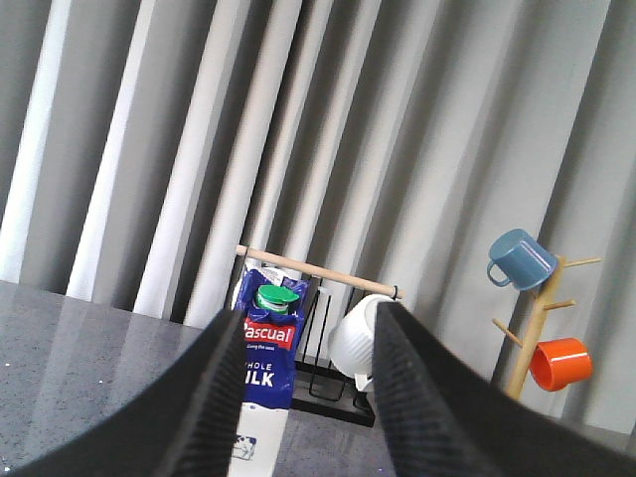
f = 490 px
Quick one: depth of pixel x=64, y=295?
Options: 1.59 m | 0.78 m
0.78 m
Between pixel x=424, y=371 and pixel x=419, y=82, which is further from where the shot was taken?
Options: pixel x=424, y=371 | pixel x=419, y=82
pixel x=419, y=82
More than 1.3 m between the camera and pixel x=150, y=381?
Options: Yes | No
No
Less than 1 m between the lens and pixel x=512, y=163?
Options: Yes | No
Yes
